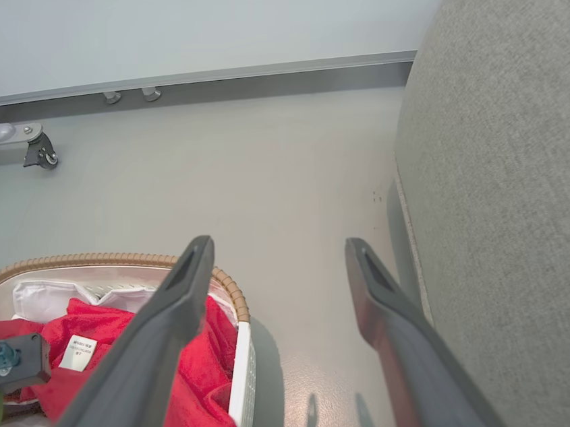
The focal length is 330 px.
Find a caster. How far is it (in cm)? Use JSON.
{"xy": [40, 155], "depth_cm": 64.6}
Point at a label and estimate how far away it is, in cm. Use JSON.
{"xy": [82, 345], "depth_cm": 32.7}
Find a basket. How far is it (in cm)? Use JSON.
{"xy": [103, 273], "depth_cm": 35.2}
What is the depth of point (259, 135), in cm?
63.4
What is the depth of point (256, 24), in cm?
55.4
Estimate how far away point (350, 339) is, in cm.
41.2
